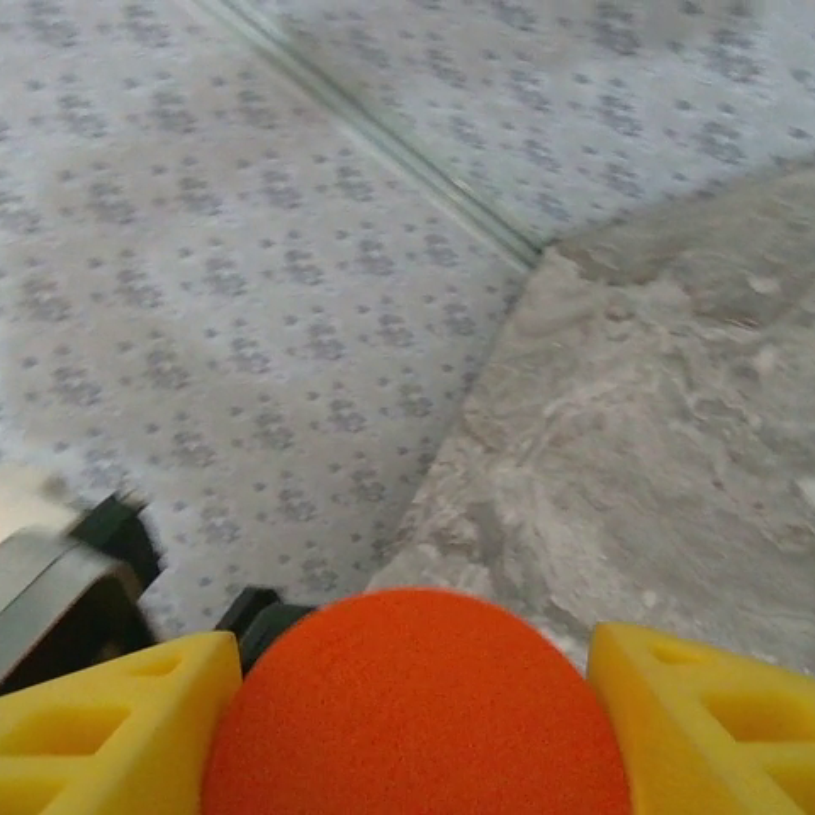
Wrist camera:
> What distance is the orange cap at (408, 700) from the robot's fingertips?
About 13 mm.
